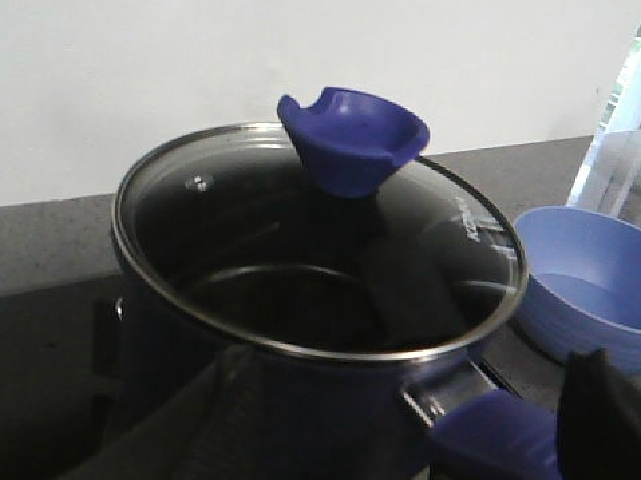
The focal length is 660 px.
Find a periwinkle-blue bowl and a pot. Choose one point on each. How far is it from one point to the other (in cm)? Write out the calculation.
Periwinkle-blue bowl: at (610, 288), depth ≈ 52.6 cm
Pot: at (367, 301), depth ≈ 25.2 cm
Offset in the image plane ≈ 17.6 cm
Depth offset = 52.6 - 25.2 = 27.4 cm
Straight-line distance = sqrt(offset in the image plane^2 + depth offset^2) = sqrt(17.6^2 + 27.4^2) = 32.6 cm
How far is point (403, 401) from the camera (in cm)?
22.7
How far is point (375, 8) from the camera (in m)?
0.56
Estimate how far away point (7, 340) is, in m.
0.36
